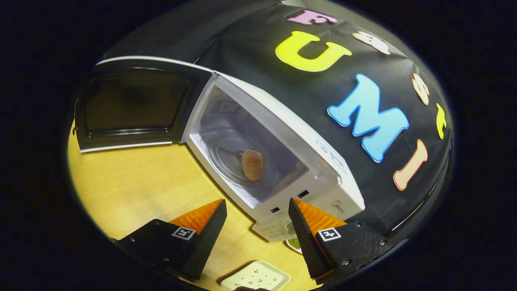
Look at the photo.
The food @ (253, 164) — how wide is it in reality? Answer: Close to 6.3 cm.
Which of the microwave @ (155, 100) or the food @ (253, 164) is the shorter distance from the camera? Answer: The nearer one is the microwave.
